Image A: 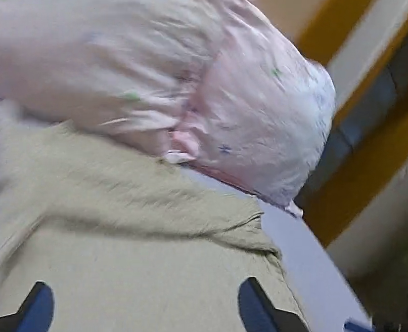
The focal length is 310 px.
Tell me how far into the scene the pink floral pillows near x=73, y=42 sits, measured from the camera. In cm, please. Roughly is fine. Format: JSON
{"estimate_cm": 37}
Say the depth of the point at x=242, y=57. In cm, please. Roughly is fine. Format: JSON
{"estimate_cm": 59}
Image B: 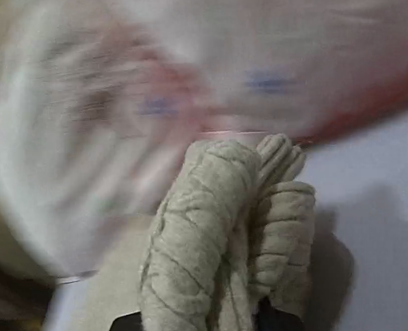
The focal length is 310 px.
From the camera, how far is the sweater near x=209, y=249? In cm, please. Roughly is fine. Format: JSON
{"estimate_cm": 9}
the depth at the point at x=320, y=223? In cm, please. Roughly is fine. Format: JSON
{"estimate_cm": 19}
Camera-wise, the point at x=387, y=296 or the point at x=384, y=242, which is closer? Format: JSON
{"estimate": "point at x=387, y=296"}
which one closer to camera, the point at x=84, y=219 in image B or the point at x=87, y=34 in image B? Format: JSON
{"estimate": "point at x=87, y=34 in image B"}
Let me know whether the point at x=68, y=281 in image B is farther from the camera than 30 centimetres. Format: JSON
{"estimate": true}
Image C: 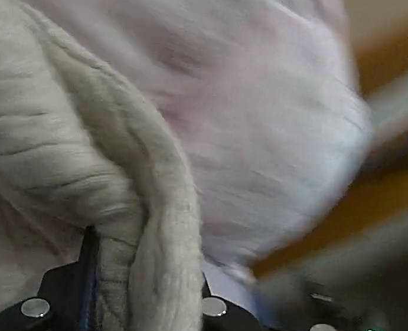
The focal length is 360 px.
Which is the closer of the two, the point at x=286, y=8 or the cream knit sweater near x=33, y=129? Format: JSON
{"estimate": "cream knit sweater near x=33, y=129"}
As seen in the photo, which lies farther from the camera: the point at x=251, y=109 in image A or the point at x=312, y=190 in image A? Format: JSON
{"estimate": "point at x=312, y=190 in image A"}
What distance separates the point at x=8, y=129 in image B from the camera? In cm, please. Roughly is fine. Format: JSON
{"estimate_cm": 37}
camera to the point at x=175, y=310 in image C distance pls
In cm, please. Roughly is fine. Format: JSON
{"estimate_cm": 8}
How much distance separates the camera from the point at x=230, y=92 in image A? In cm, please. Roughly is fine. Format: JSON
{"estimate_cm": 59}
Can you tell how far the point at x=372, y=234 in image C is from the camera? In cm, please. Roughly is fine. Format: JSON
{"estimate_cm": 193}
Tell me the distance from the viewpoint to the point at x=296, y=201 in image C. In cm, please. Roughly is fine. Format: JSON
{"estimate_cm": 57}
